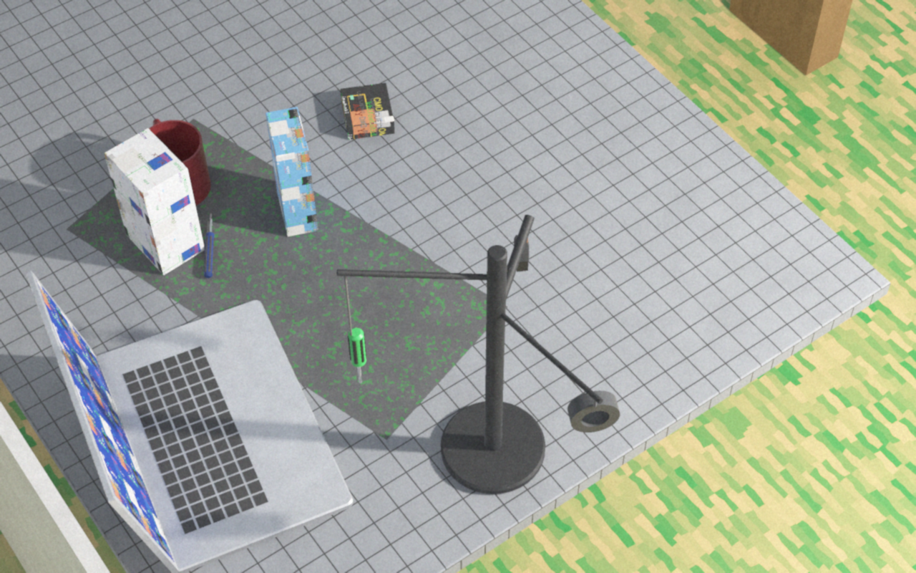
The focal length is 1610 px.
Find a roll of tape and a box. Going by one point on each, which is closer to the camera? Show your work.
Roll of tape: pixel (592, 415), depth ~ 181.8 cm
Box: pixel (292, 171), depth ~ 220.4 cm
Depths: 181.8 < 220.4
Closer: roll of tape
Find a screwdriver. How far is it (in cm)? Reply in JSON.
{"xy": [209, 251], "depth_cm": 228.0}
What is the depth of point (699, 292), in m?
2.247
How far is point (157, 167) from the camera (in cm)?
215.7
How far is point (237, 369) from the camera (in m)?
2.160
